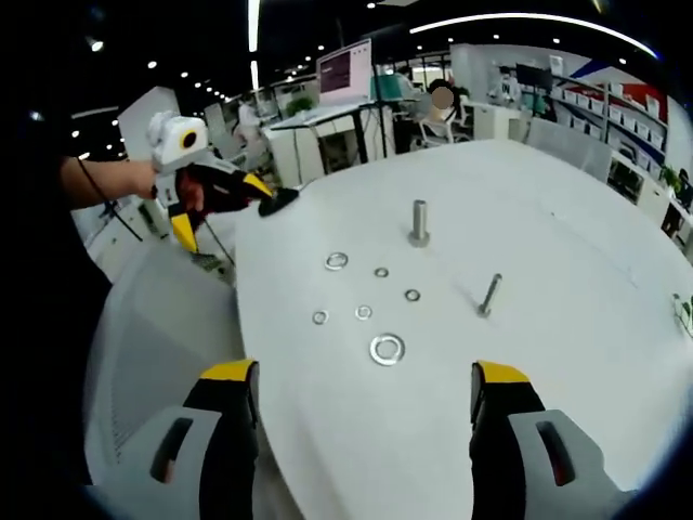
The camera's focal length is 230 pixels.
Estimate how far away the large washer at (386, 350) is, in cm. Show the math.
True size ≈ 3.5 cm
Opposite edges: (369, 350), (404, 350)
Apparent size = 404 - 369 = 35 px
Distance = focal length · true size / apparent size = 230 · 3.5 / 35 = 23.0 cm
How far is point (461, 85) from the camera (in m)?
2.615
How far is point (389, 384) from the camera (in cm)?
19.3
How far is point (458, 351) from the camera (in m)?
0.202
